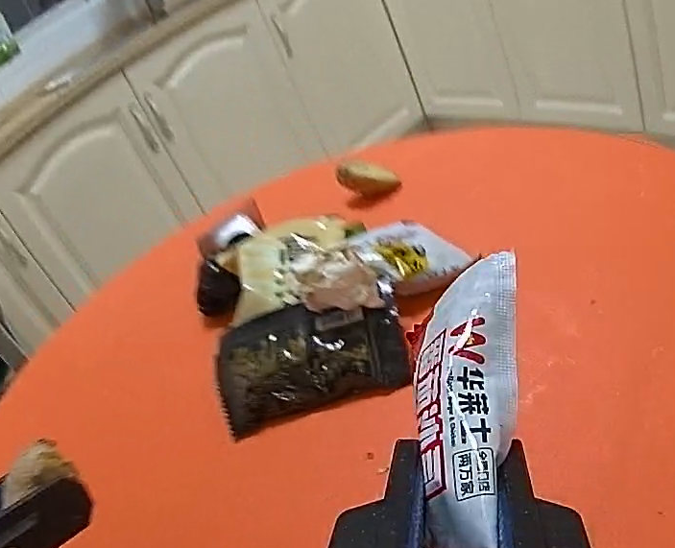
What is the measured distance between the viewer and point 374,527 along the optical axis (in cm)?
9.2

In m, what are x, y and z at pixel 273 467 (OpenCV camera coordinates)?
(-0.030, 0.083, 0.247)

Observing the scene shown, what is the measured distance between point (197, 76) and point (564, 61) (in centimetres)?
98.3

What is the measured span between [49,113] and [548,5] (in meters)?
1.28

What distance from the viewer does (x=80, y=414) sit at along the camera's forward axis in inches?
13.70

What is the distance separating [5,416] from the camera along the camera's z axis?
395mm

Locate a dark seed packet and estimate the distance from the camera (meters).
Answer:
[308, 374], 0.265 meters

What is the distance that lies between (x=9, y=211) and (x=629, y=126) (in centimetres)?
160.2

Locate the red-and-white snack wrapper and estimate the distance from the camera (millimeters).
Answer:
(470, 422), 112 millimeters

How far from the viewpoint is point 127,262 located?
1465mm

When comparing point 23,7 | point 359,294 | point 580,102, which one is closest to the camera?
point 359,294

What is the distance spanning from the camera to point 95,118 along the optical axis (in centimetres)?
133.4

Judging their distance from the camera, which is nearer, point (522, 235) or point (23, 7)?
point (522, 235)

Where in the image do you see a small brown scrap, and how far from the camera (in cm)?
[369, 175], 39.2 cm

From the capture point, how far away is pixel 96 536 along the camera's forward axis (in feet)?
0.85

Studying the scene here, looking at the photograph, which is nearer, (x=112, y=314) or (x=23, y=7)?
(x=112, y=314)

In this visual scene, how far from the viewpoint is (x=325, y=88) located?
1746 mm

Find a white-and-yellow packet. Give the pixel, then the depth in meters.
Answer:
(409, 258), 0.295 meters

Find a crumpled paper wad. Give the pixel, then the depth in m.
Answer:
(339, 283), 0.273 m

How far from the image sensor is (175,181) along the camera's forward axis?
4.952ft

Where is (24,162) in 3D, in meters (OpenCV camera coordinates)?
(-0.745, -0.265, 1.244)

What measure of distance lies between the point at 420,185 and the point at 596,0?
1.24 meters
